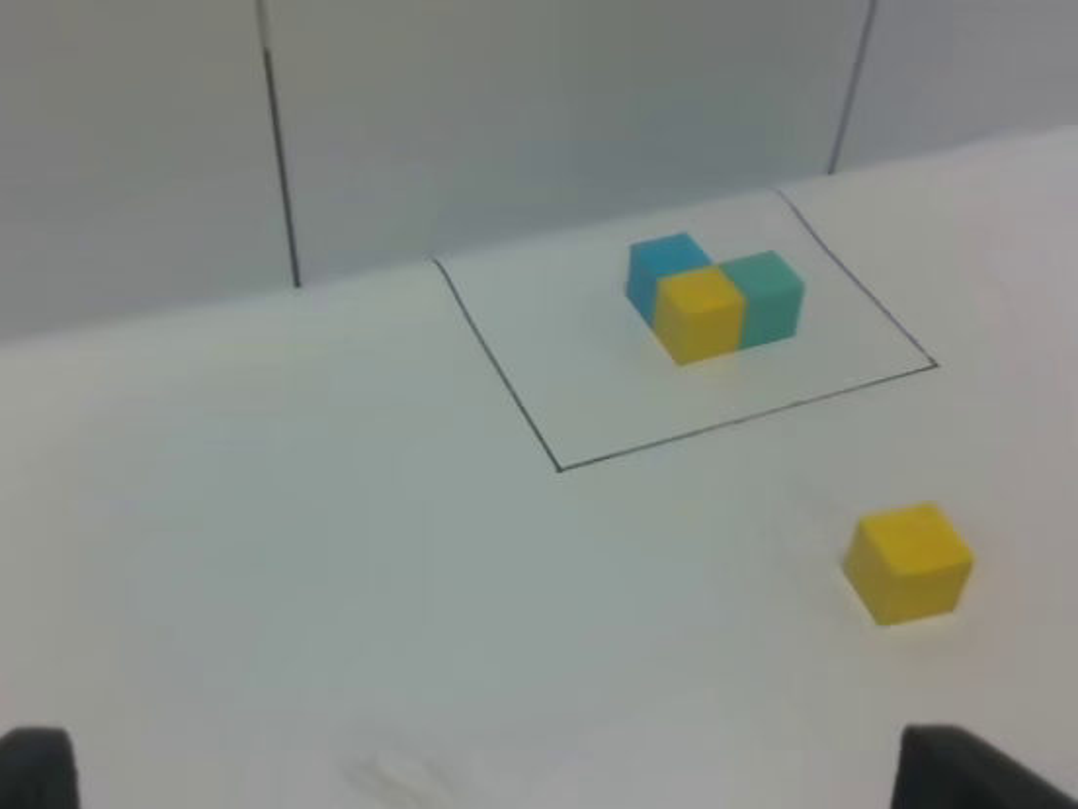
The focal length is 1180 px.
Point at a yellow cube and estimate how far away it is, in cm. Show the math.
Location: (909, 565)
Edges: (895, 508), (921, 618)
Span in the image = sqrt((921 - 895)^2 + (618 - 508)^2) = 113 px
Actual span: about 5.0 cm
Depth = focal length * actual span / span in the image = 1180 * 5.0 / 113 = 52.2 cm
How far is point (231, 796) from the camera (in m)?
0.494
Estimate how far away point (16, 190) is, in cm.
70.1
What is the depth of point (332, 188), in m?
0.736
